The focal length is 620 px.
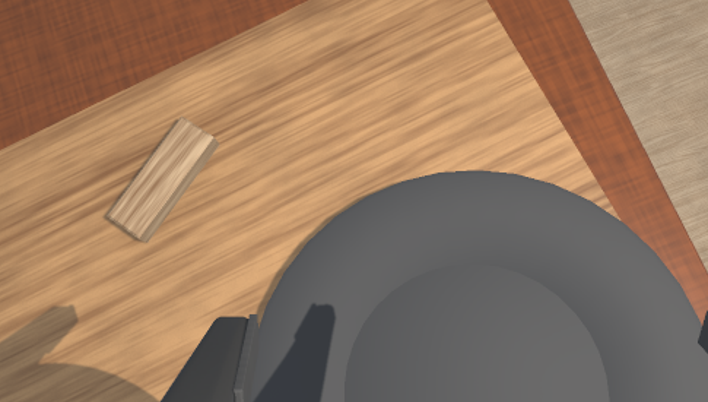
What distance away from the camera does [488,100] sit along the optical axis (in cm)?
41.7

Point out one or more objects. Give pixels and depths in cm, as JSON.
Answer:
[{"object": "plate", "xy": [483, 393], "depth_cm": 36.6}, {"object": "block", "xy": [164, 180], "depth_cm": 39.9}]

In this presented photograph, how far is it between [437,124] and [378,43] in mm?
71

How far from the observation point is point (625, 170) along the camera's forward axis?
0.400 meters

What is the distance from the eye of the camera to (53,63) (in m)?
0.446

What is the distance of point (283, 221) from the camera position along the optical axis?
1.328 ft

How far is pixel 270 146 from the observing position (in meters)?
0.418

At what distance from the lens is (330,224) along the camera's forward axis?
38.6cm

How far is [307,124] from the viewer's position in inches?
16.56

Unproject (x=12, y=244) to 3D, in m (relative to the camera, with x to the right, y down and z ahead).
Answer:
(-0.228, 0.030, 0.413)

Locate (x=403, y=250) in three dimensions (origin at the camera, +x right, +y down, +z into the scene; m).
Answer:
(0.031, 0.031, 0.386)

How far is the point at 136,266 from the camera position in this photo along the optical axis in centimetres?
40.3
